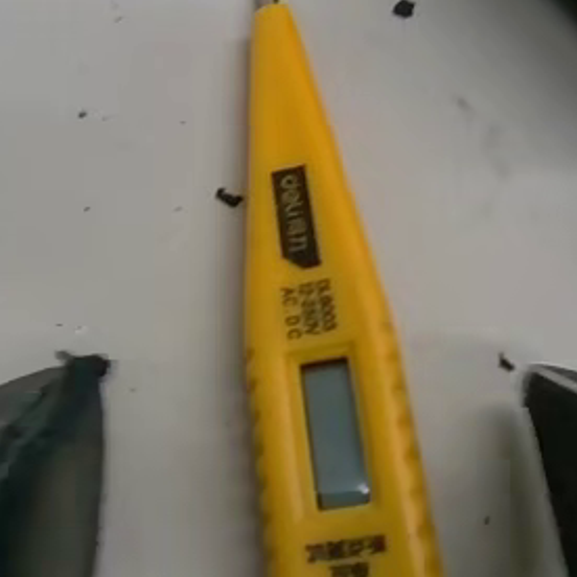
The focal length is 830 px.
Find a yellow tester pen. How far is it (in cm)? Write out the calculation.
Location: (329, 465)
Edge pixels: (255, 418), (408, 399)
Span in the image = √((408 - 255)² + (418 - 399)²) = 154 px
Actual span ≈ 1.8 cm
Depth = focal length × actual span / span in the image = 830 × 1.8 / 154 = 9.7 cm
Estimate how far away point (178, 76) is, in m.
0.130
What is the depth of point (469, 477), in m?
0.108
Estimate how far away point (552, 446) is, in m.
0.093
